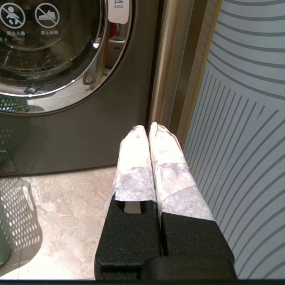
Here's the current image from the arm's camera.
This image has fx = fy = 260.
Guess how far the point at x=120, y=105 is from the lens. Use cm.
Around 74.8 cm
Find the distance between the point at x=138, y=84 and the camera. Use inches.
Around 28.3 in
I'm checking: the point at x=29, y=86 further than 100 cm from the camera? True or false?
False
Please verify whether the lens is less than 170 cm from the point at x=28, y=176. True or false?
True
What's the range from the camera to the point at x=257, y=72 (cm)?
Around 23.7 cm
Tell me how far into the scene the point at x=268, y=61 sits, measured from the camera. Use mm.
Around 226 mm
